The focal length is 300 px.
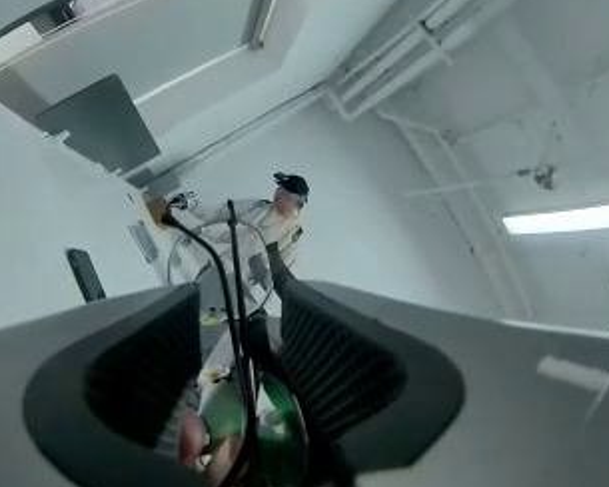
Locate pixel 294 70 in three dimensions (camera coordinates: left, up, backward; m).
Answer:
(0.030, 1.031, -1.610)

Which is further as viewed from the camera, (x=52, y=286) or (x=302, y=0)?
(x=302, y=0)

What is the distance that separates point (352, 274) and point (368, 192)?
0.836 m

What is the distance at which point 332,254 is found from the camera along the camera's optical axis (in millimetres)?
3025

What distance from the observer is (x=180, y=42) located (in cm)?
89.1

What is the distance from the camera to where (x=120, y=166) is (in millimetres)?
1065

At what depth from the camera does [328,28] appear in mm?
1248

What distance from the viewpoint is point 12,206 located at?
0.329 meters

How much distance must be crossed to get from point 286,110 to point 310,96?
29.1 centimetres

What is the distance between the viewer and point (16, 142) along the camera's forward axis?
39.1cm

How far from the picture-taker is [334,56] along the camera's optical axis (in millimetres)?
1935

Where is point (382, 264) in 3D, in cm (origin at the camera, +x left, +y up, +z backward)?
(-79.7, -23.0, -322.5)

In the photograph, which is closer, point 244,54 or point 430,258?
point 244,54

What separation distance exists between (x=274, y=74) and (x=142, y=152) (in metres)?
0.818

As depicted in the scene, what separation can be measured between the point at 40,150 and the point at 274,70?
1211mm

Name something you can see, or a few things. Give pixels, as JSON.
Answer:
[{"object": "greenish lens", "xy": [260, 424]}, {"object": "frame wire", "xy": [234, 254]}]

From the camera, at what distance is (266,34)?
3.989 ft

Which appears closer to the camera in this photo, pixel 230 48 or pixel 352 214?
pixel 230 48
